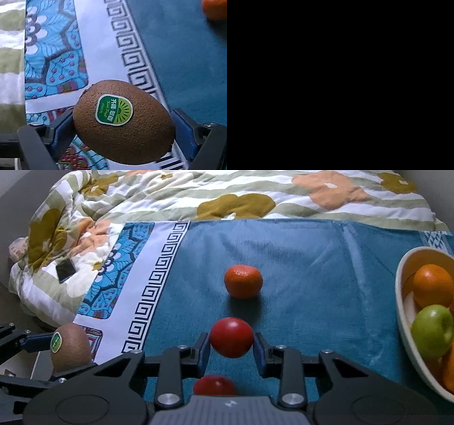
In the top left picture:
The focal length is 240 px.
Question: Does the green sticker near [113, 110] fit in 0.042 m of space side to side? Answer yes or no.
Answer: Yes.

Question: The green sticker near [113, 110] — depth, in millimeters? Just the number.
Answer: 124

